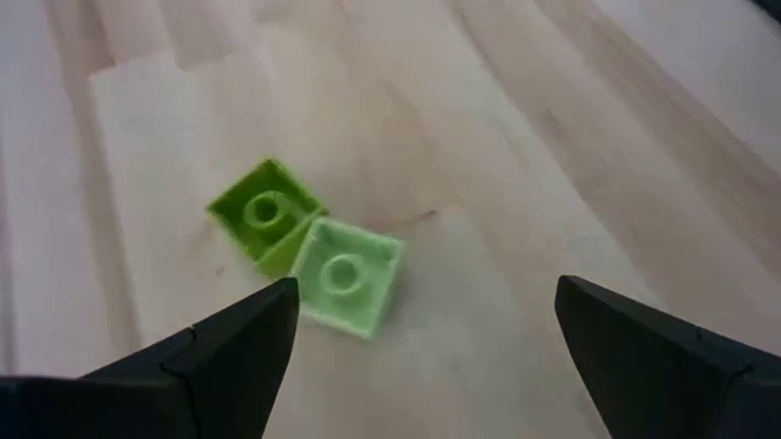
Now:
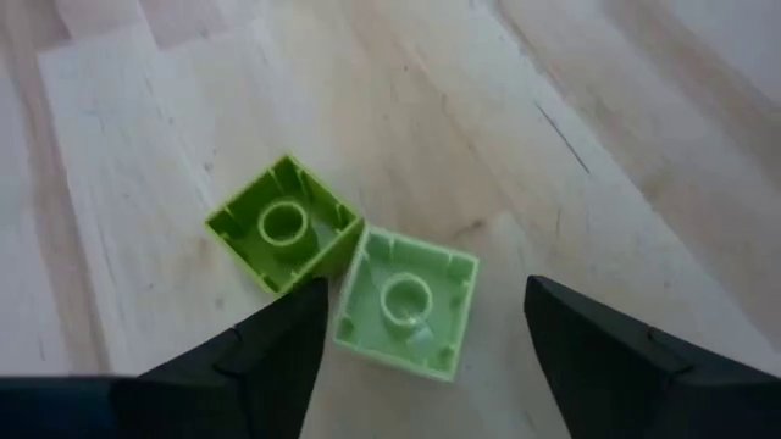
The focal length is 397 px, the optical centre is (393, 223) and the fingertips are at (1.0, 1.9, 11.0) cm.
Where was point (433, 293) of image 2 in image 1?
[364, 269]
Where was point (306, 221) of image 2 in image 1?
[284, 208]
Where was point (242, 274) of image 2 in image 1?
[236, 248]
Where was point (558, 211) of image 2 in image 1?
[500, 203]
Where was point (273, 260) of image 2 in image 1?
[259, 237]
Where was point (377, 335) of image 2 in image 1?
[324, 300]
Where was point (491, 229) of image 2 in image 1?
[442, 217]
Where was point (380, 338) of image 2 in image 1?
[325, 302]
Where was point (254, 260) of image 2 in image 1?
[245, 237]
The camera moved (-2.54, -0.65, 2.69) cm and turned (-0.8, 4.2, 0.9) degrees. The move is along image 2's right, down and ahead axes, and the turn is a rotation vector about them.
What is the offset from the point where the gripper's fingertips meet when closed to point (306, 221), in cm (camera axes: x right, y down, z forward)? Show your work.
Match in image 1: (284, 208)
Lens distortion: small
With the camera's turn undone = (284, 208) rotated by (0.8, -4.2, -0.9) degrees = (252, 204)
Parallax in x = 252 - 306 = -54 px
Pixels from centre = 252 - 393 = -141 px
Depth = (focal length * move right - pixels from centre * move ahead) / parallax = (397 * (-2.54) - (-141) * 2.69) / (-54) = (-1008.38 - (-379.29)) / (-54) = -629.09 / (-54) = 11.6 cm
Right of the camera = (x - centre x) * depth / focal length = (306 - 393) * 11.6 / 397 = -2.5 cm
Down from the camera = (y - centre y) * depth / focal length = (221 - 223) * 11.6 / 397 = -0.1 cm
Offset = (right, down, depth) - fingertips = (-2.5, -0.1, 11.6) - (1.0, 1.9, 11.0) = (-3.5, -2.0, 0.6) cm
Between the fingers? maybe
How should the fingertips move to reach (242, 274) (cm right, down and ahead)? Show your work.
Match in image 1: (236, 248)
Lens distortion: small
With the camera's turn undone = (236, 248) rotated by (0.8, -4.2, -0.9) degrees = (202, 246)
Parallax in x = 202 - 242 = -40 px
Pixels from centre = 202 - 393 = -191 px
Depth = (focal length * move right - pixels from centre * move ahead) / parallax = (397 * (-2.54) - (-191) * 2.69) / (-40) = (-1008.38 - (-513.79)) / (-40) = -494.59 / (-40) = 12.4 cm
Right of the camera = (x - centre x) * depth / focal length = (242 - 393) * 12.4 / 397 = -4.7 cm
Down from the camera = (y - centre y) * depth / focal length = (274 - 223) * 12.4 / 397 = 1.6 cm
Offset = (right, down, depth) - fingertips = (-4.7, 1.6, 12.4) - (1.0, 1.9, 11.0) = (-5.7, -0.3, 1.4) cm
Between the fingers? no
